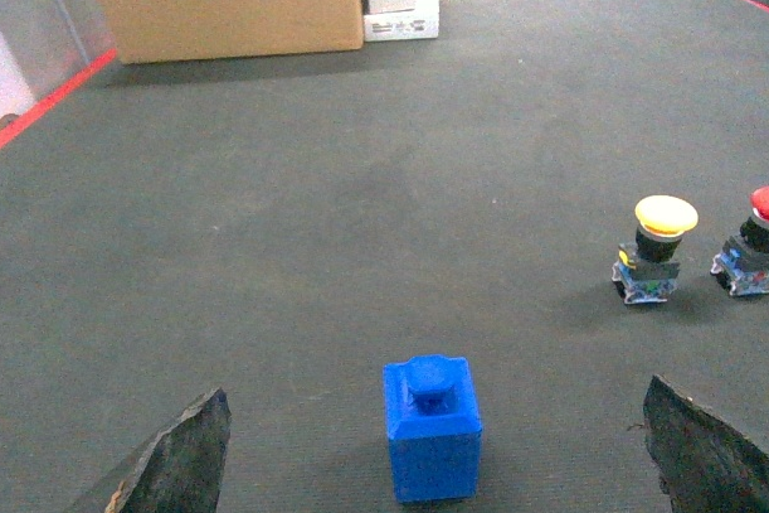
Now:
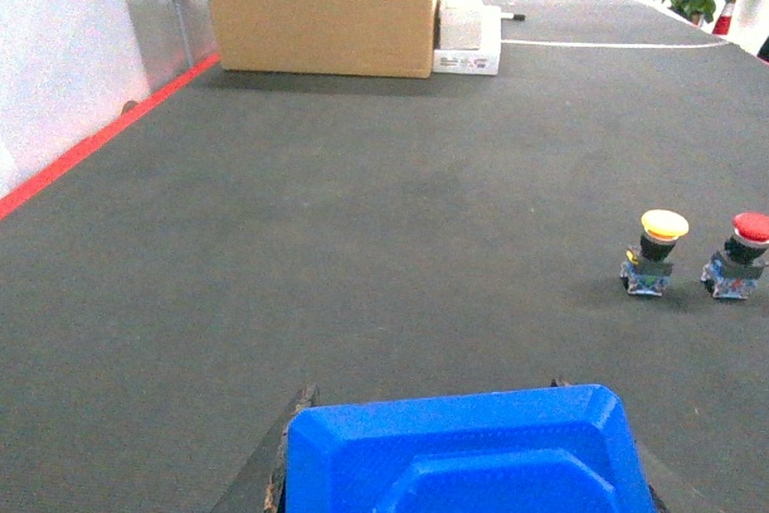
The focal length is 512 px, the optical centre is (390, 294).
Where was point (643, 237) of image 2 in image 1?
[640, 233]
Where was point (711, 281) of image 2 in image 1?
[725, 275]
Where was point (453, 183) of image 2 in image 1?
[397, 176]
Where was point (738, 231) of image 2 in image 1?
[757, 212]
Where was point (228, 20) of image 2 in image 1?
[117, 5]
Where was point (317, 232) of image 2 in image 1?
[231, 264]
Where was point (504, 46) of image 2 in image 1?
[442, 3]
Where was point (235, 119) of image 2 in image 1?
[136, 124]
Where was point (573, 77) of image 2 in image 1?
[523, 31]
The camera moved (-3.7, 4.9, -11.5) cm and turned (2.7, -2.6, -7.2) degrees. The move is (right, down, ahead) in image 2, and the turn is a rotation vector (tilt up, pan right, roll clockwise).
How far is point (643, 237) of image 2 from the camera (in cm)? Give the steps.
In image 1: (640, 233)
Lens distortion: small
With the camera's turn undone = (640, 233) rotated by (-2.7, 2.6, 7.2) degrees = (673, 290)
Disparity in y = 290 - 237 = 53 px
Pixels from centre = 290 - 294 = -4 px
Depth = (focal length * move down - pixels from centre * move ahead) / disparity = (512 * 4.9 - (-4) * (-11.5)) / 53 = (2508.8 - 46) / 53 = 2462.8 / 53 = 46.5 cm
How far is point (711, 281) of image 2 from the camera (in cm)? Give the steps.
In image 1: (725, 275)
Lens distortion: small
With the camera's turn undone = (725, 275) rotated by (-2.7, 2.6, 7.2) degrees = (758, 344)
Disparity in y = 344 - 281 = 63 px
Pixels from centre = 344 - 294 = 50 px
Depth = (focal length * move down - pixels from centre * move ahead) / disparity = (512 * 4.9 - 50 * (-11.5)) / 63 = (2508.8 - (-575)) / 63 = 3083.8 / 63 = 48.9 cm
